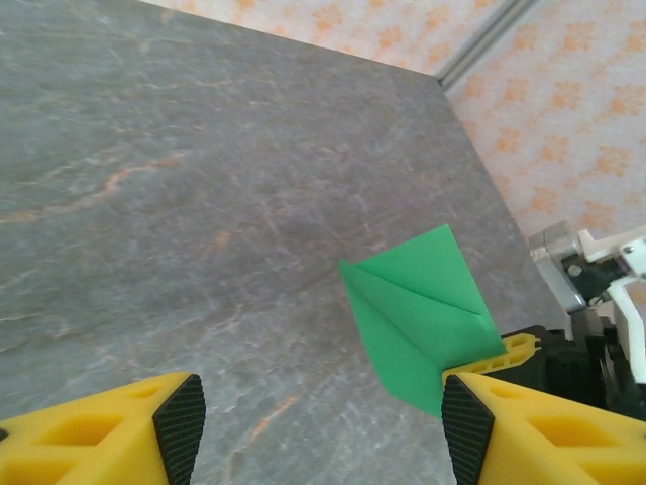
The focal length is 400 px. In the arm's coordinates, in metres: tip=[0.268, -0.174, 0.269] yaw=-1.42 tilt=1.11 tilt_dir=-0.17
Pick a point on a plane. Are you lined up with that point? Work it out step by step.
Plane: pixel (424, 313)
Spot straight below the gripper: (137, 458)
Gap right in the picture ≈ 0.134 m
Gap up in the picture ≈ 0.080 m
Picture right, in the arm's axes = (cos(yaw), sin(yaw)) = (cos(-1.42), sin(-1.42)) = (0.150, -0.989)
Picture up, in the arm's axes = (-sin(yaw), cos(yaw)) = (0.989, 0.150)
Move = gap right × picture right + gap up × picture up = 0.134 × (0.150, -0.989) + 0.080 × (0.989, 0.150) = (0.099, -0.121) m
Target = tip + move = (0.268, -0.174) + (0.099, -0.121) = (0.367, -0.295) m
Length of the move = √(0.099² + (-0.121)²) = 0.156 m
Lined up (within 0.02 m)? 0.156 ≥ 0.02, so no
